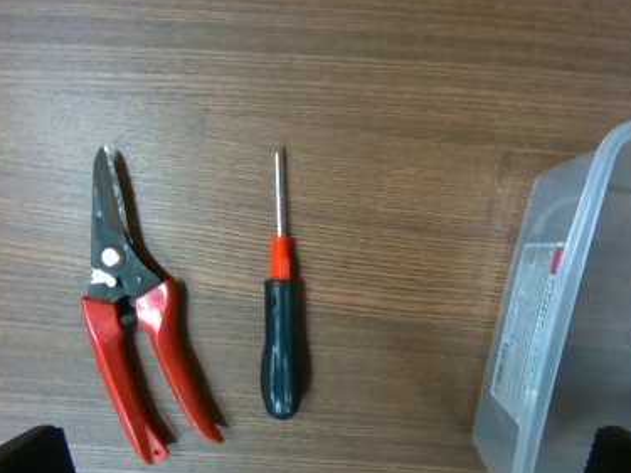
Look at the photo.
Depth to the surface at (581, 123), please. (in centimeters) Leave out the unit.
=> 30.0
Tell me the distance from the viewpoint to the surface at (207, 327). (in centimeters) Leave out the unit.
=> 30.8
What depth does the camera see the surface at (4, 276) at in centimeters? Leave out the unit.
=> 31.1
Guess how far the surface at (505, 140) is from the lens. (in centimeters) Leave out the unit.
=> 30.1
I want to know how far the surface at (342, 433) is from the camera. (in centimeters) Leave out the unit.
=> 30.8
How far does the camera sit from the surface at (153, 246) in centimeters? Leave out the unit.
=> 30.8
What distance separates the surface at (293, 147) from the camera in centimeters? Leave out the unit.
=> 30.5
